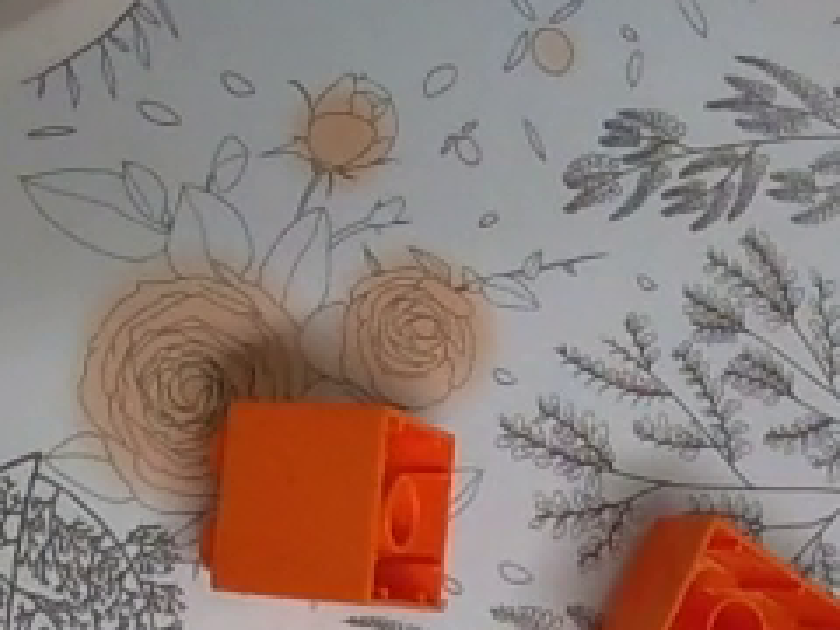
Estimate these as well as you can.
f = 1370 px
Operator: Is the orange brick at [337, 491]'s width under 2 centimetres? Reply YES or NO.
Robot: NO
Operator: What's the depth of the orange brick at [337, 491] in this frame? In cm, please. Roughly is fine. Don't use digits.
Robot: twenty-one centimetres
